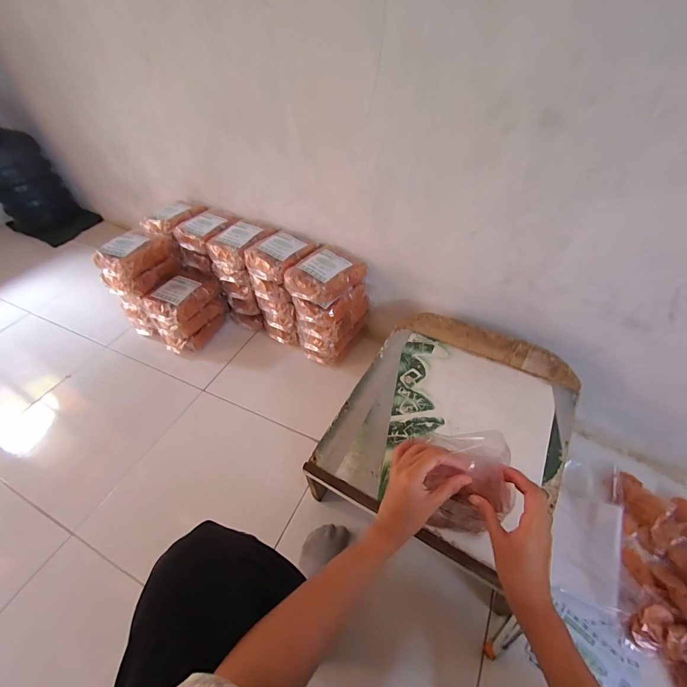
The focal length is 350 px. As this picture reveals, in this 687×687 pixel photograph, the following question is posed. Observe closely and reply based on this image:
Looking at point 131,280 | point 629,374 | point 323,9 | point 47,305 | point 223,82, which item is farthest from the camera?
point 47,305

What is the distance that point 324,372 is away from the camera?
101.8 centimetres

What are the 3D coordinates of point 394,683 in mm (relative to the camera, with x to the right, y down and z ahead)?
(80, 537, 547)

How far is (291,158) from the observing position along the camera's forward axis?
0.821m

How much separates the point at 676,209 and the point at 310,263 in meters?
0.646

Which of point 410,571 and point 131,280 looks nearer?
point 410,571

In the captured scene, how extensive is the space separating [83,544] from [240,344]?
23.15 inches

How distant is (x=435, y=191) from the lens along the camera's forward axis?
0.674m

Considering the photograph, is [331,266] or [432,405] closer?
[432,405]

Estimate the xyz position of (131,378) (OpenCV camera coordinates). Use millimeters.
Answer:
(-603, 98, 982)

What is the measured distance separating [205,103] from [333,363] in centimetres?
77.1

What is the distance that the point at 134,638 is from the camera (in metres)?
0.297

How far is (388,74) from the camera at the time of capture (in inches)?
22.67

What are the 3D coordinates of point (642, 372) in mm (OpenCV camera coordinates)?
(567, 56, 654)

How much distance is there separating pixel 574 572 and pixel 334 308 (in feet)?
2.293

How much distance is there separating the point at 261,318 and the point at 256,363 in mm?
145

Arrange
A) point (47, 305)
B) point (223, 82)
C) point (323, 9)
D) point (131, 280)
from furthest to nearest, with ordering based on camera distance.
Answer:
1. point (47, 305)
2. point (131, 280)
3. point (223, 82)
4. point (323, 9)

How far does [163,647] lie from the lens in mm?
309

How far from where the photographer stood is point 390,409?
69.3 cm

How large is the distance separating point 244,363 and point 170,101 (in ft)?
2.532

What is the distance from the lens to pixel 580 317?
0.651 meters

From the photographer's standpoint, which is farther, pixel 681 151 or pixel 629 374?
pixel 629 374

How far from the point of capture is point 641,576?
1.942 ft
